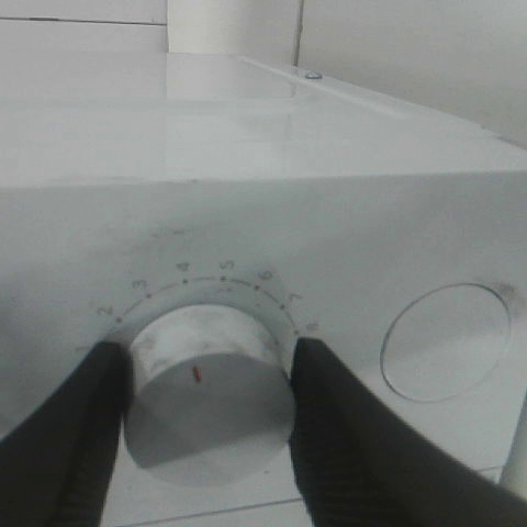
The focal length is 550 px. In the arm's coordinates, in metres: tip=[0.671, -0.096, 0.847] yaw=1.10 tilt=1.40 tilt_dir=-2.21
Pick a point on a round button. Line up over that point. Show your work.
Round button: pixel (447, 340)
Going straight down, the gripper lands at: (202, 385)
Error right in the picture ≈ -0.006 m, ignoring height (the point only appears right of the landing spot because of the viewpoint)
Error up in the picture ≈ 0.004 m
Picture right, in the arm's axes = (cos(yaw), sin(yaw)) = (cos(1.10), sin(1.10)) = (0.454, 0.891)
Picture up, in the arm's axes = (-sin(yaw), cos(yaw)) = (-0.891, 0.454)
Move = error right × picture right + error up × picture up = -0.006 × (0.454, 0.891) + 0.004 × (-0.891, 0.454) = (-0.006, -0.004) m
Goal = tip + move = (0.671, -0.096) + (-0.006, -0.004) = (0.665, -0.100) m
Length of the move = √((-0.006)² + (-0.004)²) = 0.007 m
Lined up before the move (within 0.02 m)? 0.007 < 0.02, so yes
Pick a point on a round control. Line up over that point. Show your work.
Round control: pixel (210, 416)
Going straight down, the gripper lands at: (202, 385)
Error right in the picture ≈ 0.013 m
Error up in the picture ≈ 0.000 m
Picture right, in the arm's axes = (cos(yaw), sin(yaw)) = (cos(1.10), sin(1.10)) = (0.454, 0.891)
Picture up, in the arm's axes = (-sin(yaw), cos(yaw)) = (-0.891, 0.454)
Move = error right × picture right + error up × picture up = 0.013 × (0.454, 0.891) + 0.000 × (-0.891, 0.454) = (0.006, 0.012) m
Goal = tip + move = (0.671, -0.096) + (0.006, 0.012) = (0.677, -0.084) m
Length of the move = √(0.006² + 0.012²) = 0.013 m
Lined up before the move (within 0.02 m)? 0.013 < 0.02, so yes
